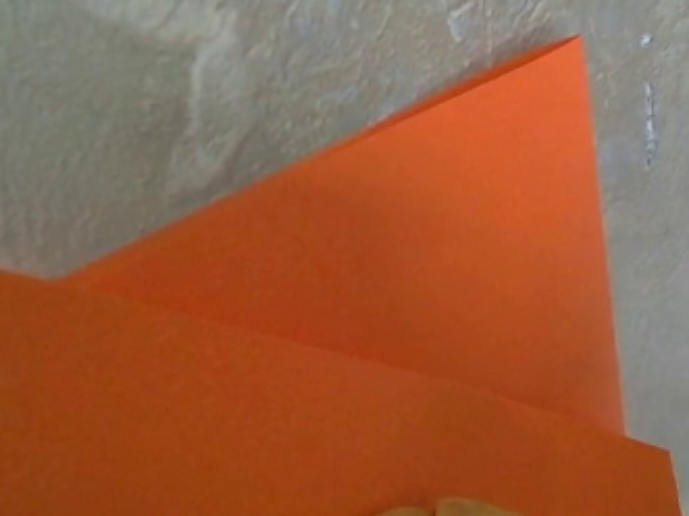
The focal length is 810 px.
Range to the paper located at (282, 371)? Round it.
about 8 centimeters
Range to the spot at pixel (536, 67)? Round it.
about 9 centimeters
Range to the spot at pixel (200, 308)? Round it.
about 7 centimeters
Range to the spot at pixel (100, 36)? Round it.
about 6 centimeters
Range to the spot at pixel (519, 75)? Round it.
about 9 centimeters
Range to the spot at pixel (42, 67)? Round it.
about 6 centimeters
